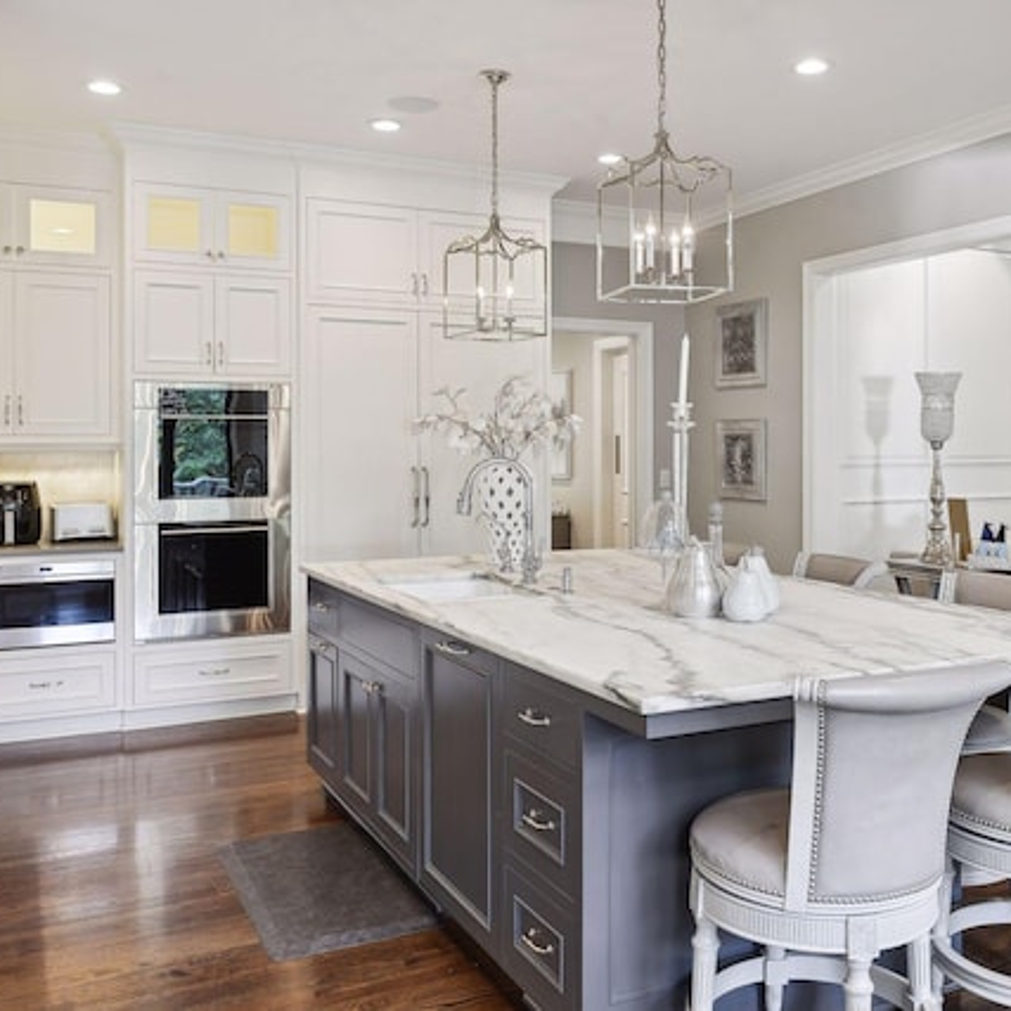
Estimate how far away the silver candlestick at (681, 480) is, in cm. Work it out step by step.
Endpoints: (681, 399), (681, 544)
True size ≈ 38.3 cm
Size in the image = 544 - 399 = 145 px
Focal length ≈ 1090 px
Depth = focal length * true size / size in the image = 1090 * 38.3 / 145 = 287.9 cm
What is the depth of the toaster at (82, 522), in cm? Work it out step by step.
Endpoints: (49, 523), (115, 519)
True size ≈ 31.2 cm
Size in the image = sqrt((115 - 49)^2 + (523 - 519)^2) = 66 px
Depth = focal length * true size / size in the image = 1090 * 31.2 / 66 = 515.3 cm
